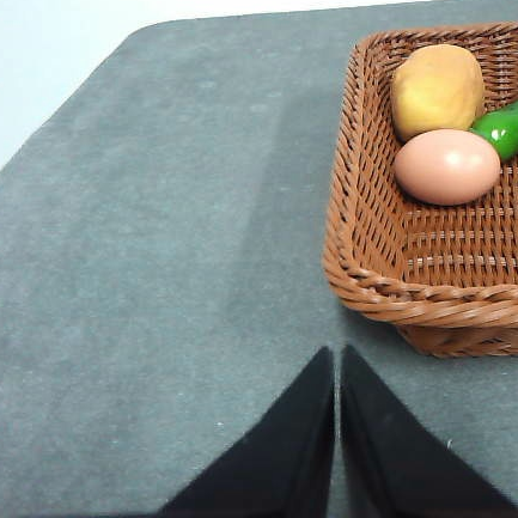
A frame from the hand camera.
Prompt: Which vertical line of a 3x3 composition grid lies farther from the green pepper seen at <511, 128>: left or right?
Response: left

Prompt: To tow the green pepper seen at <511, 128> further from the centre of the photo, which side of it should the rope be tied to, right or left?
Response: right

